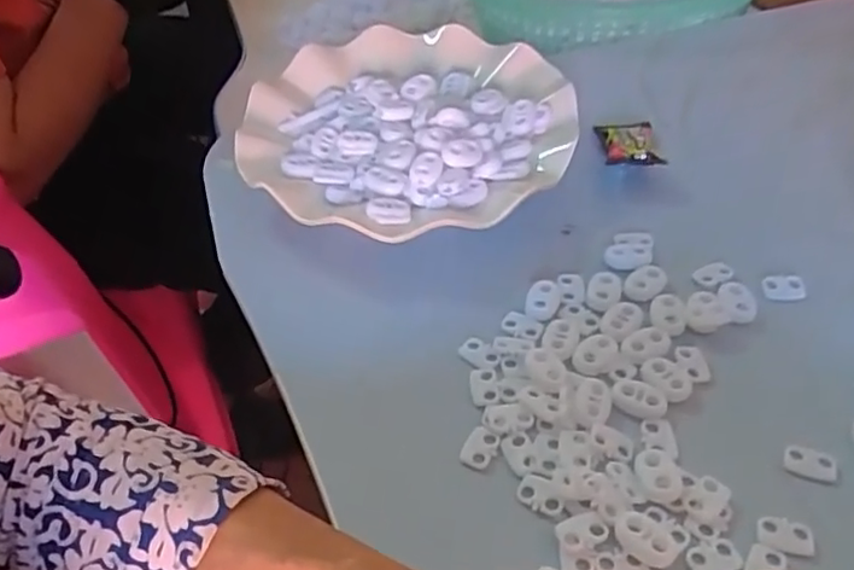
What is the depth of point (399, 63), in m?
0.396
